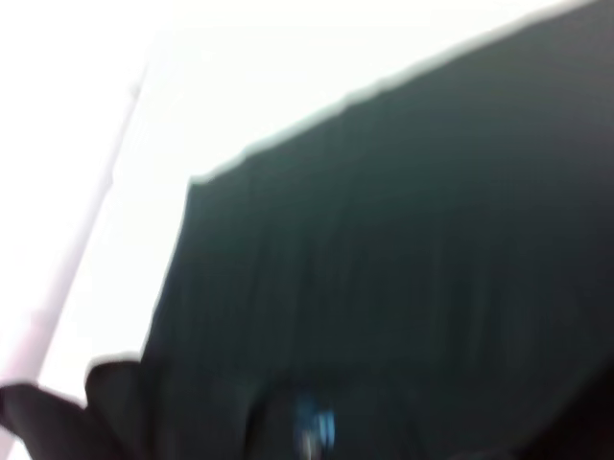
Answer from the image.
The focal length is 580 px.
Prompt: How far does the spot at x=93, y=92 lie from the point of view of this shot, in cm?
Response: 94 cm

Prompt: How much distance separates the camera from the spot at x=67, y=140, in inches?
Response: 35 in

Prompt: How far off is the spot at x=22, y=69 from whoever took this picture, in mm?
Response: 853 mm

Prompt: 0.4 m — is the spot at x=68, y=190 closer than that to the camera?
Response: No

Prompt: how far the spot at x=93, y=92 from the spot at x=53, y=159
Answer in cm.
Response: 13 cm

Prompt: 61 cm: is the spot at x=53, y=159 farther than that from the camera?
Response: Yes

